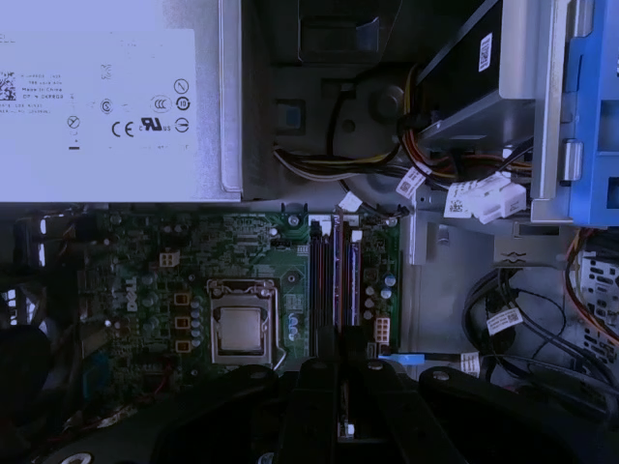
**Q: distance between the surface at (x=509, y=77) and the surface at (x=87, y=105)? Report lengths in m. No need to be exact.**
about 0.15 metres

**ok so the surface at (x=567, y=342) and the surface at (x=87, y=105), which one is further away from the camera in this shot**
the surface at (x=567, y=342)

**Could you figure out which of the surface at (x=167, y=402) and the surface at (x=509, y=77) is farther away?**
the surface at (x=509, y=77)

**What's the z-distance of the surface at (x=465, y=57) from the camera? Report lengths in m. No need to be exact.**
about 0.16 metres

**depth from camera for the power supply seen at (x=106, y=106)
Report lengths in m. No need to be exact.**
about 0.14 metres

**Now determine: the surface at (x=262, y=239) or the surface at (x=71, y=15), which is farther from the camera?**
the surface at (x=262, y=239)

